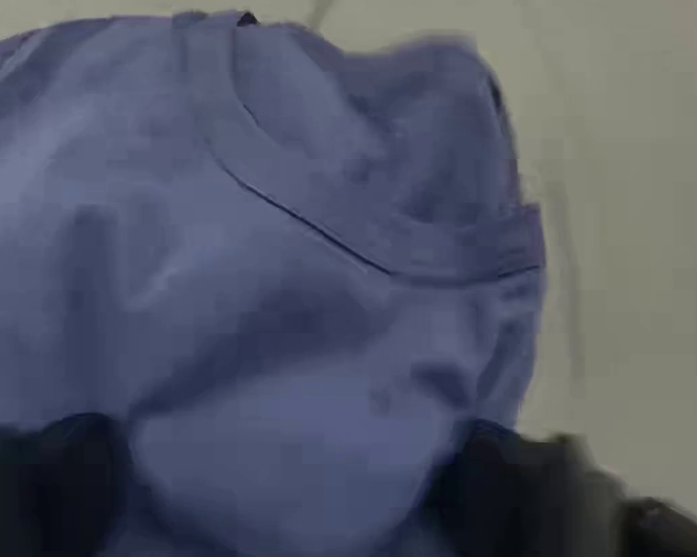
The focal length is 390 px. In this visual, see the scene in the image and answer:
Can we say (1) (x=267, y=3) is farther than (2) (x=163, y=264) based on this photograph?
Yes

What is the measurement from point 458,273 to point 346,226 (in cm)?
4.8

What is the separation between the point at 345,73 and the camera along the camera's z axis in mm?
174

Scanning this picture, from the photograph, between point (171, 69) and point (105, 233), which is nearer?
point (105, 233)

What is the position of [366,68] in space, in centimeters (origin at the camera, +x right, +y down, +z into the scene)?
(1.2, -10.5, 17.6)

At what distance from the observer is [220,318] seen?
126mm

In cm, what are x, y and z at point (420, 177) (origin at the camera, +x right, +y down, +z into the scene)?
(3.1, -4.1, 15.6)

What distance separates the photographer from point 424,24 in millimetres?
157

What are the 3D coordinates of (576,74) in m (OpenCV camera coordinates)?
(0.121, -0.099, 0.159)

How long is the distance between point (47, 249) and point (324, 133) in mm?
127

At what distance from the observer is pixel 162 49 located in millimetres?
164

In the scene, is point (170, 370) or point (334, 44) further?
point (334, 44)

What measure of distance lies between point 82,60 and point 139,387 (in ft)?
0.609

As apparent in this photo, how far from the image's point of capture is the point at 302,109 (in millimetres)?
156

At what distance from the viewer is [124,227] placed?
0.434 ft

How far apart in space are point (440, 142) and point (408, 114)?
0.020 meters

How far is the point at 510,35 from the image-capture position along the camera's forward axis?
0.535 feet

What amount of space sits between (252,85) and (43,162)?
0.350ft

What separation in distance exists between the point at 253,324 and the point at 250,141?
0.077 meters

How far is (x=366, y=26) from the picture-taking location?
5.93 inches

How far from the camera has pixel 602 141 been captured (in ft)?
0.469
